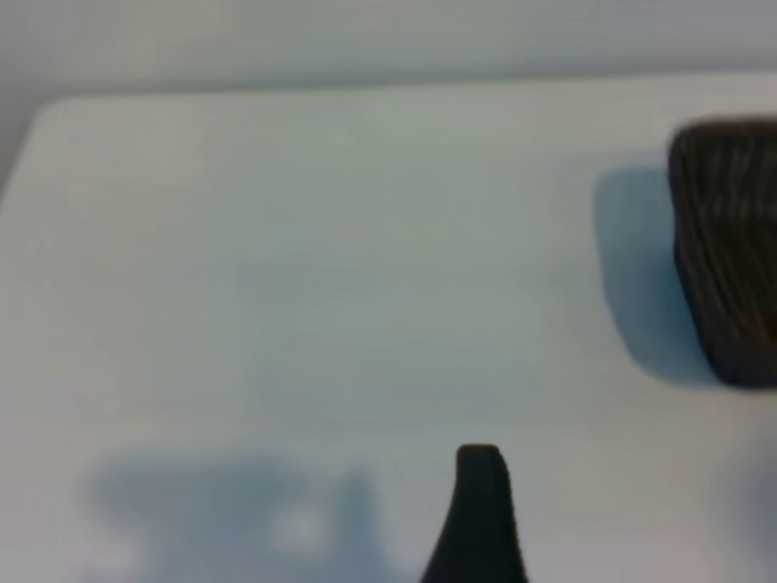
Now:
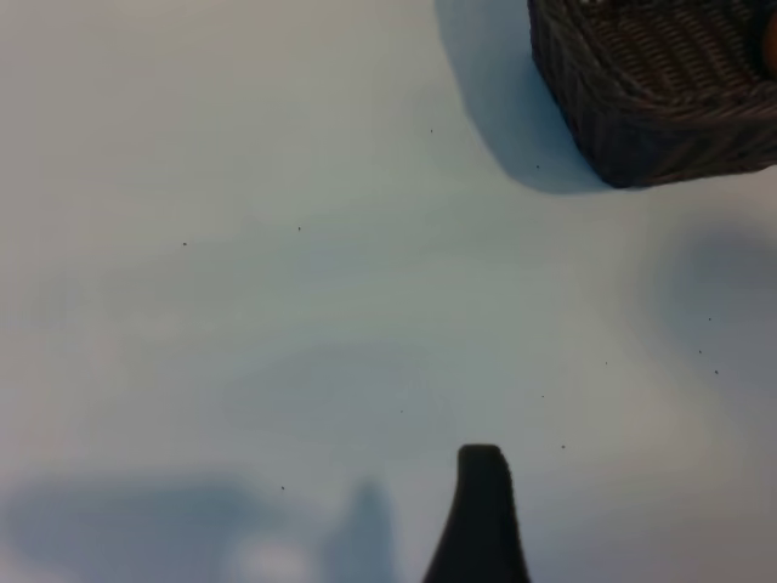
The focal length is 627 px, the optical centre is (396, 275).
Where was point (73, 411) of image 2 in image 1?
out of view
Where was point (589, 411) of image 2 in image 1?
out of view
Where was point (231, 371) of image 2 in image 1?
out of view
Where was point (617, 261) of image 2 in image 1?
out of view
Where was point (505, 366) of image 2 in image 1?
out of view
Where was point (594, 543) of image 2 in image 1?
out of view
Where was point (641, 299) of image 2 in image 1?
out of view
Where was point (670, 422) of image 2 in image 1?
out of view
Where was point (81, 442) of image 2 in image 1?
out of view
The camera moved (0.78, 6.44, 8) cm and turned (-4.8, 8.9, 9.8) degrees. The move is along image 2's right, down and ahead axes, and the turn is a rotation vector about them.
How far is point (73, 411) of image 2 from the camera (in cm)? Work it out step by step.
Same point in image 1: out of view, so can't triangulate
Estimated depth ≈ 9.1 cm
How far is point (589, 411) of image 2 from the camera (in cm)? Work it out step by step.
Same point in image 1: out of view, so can't triangulate
Estimated depth ≈ 8.9 cm
